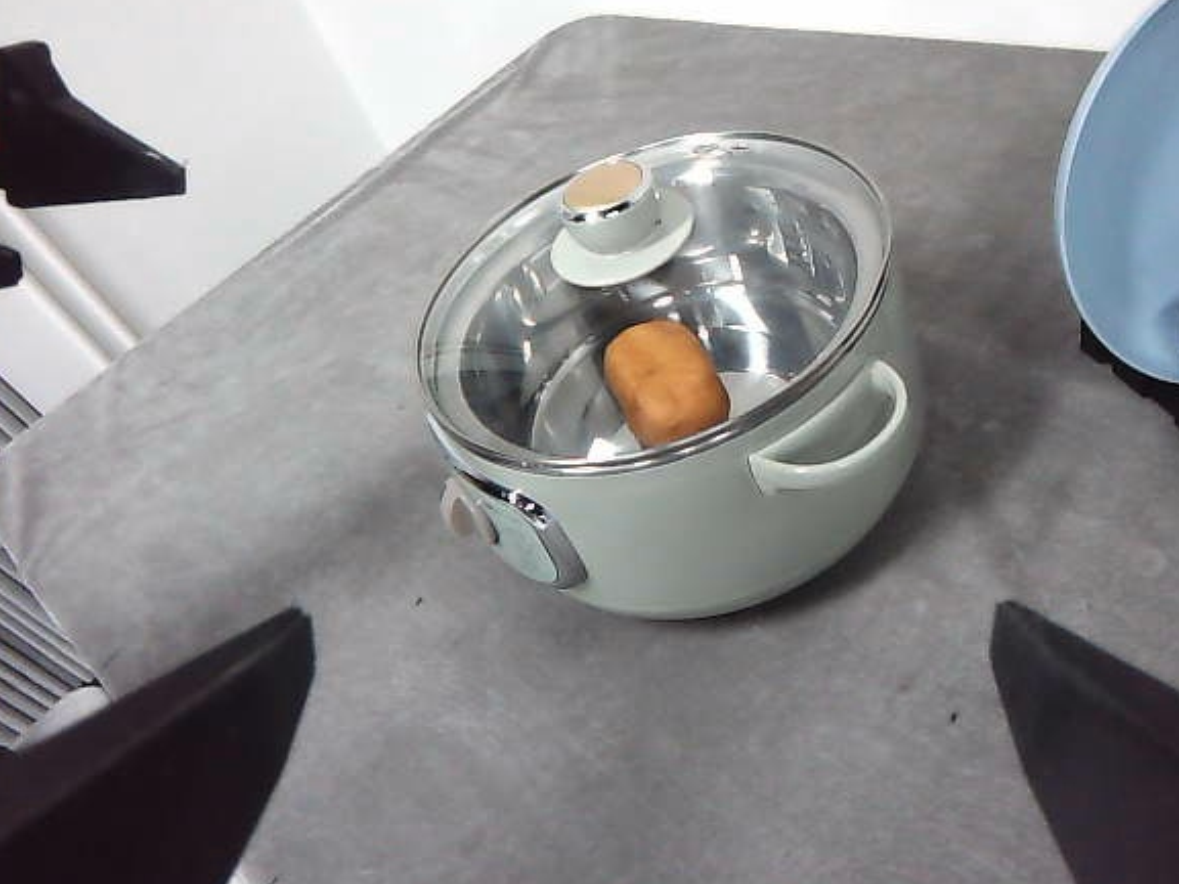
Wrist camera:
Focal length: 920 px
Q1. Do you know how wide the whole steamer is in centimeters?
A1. 23 cm

